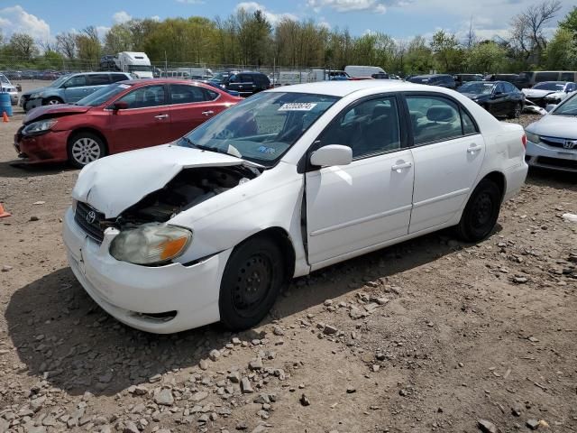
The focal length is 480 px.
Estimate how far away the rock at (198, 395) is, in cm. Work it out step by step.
Edges: (190, 400), (207, 392)
Real size ~ 10.7 cm
Size in the image = sqrt((207 - 190)**2 + (400 - 392)**2) = 19 px
Distance = focal length * real size / size in the image = 480 * 10.7 / 19 = 270.3 cm
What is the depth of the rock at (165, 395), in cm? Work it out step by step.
Edges: (153, 397), (173, 397)
Real size ~ 11.3 cm
Size in the image = 173 - 153 = 20 px
Distance = focal length * real size / size in the image = 480 * 11.3 / 20 = 271.2 cm
